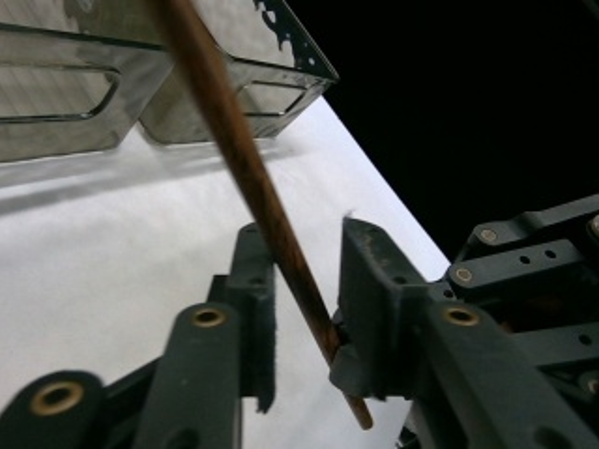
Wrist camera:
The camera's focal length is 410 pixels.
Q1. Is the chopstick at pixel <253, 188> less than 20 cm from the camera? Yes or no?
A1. Yes

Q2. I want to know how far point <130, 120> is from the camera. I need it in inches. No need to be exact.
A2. 8 in

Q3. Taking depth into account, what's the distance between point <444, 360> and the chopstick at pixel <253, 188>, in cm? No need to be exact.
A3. 5 cm

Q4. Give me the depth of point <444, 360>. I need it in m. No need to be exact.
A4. 0.06 m

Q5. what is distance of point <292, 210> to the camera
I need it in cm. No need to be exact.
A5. 33 cm

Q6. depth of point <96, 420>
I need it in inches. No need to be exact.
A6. 2 in

